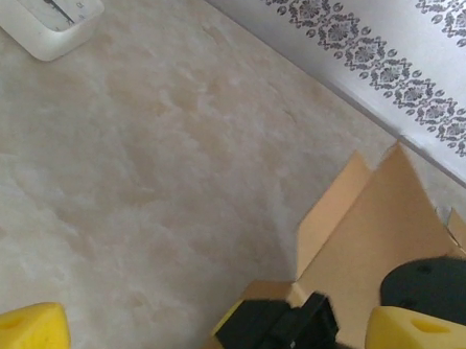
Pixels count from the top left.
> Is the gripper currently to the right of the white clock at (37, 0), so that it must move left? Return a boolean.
true
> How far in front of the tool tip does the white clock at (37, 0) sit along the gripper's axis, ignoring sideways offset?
Close to 34.7 cm.
